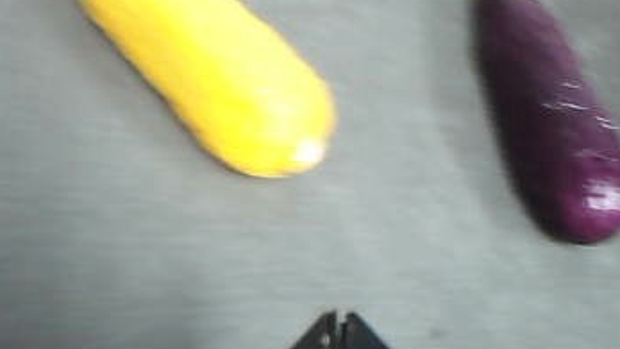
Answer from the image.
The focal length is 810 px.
1. If the robot grabbed at the view's centre and missed the eggplant, on which side of the eggplant did that attempt land, right or left?
A. right
B. left
B.
2. If the gripper shifted slightly right, as seen from its camera, would its distance to the eggplant become smaller or larger?
A. smaller
B. larger
A.
